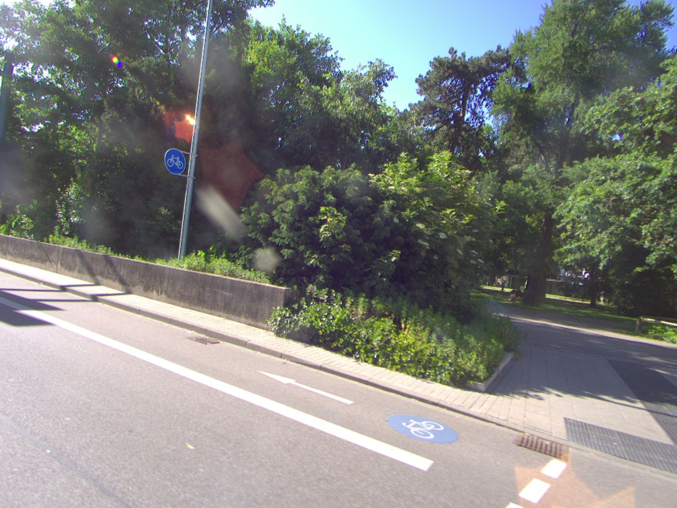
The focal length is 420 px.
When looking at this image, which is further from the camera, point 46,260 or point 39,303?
point 46,260

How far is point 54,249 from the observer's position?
1218 centimetres

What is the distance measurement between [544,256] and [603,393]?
87.9 feet

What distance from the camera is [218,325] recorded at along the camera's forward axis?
788 centimetres

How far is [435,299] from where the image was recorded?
9.21 meters

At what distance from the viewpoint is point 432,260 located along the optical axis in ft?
30.2

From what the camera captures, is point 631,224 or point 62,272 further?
point 631,224

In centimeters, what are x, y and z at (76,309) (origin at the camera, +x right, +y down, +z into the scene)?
(-518, 106, 797)

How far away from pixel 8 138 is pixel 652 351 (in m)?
26.0

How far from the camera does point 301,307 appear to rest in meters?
7.94

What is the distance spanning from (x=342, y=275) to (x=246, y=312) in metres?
2.10

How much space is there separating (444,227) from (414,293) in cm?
155

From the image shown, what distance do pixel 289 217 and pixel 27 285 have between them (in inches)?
274

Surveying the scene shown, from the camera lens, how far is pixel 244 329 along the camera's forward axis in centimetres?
786

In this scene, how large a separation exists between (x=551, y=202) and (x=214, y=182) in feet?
84.7

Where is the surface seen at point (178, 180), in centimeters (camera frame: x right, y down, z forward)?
(-446, -198, 1146)

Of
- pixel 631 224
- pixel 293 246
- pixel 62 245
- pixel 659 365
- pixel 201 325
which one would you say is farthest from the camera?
pixel 631 224

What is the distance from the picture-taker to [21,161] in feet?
55.8

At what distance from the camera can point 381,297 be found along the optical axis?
8.01 meters

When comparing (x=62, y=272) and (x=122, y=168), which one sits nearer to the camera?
(x=62, y=272)

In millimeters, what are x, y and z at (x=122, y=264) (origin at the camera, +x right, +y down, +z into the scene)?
(-5558, 263, 10458)

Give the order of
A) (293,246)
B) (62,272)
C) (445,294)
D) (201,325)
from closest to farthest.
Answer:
(201,325) → (293,246) → (445,294) → (62,272)

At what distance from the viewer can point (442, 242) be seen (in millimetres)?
8516
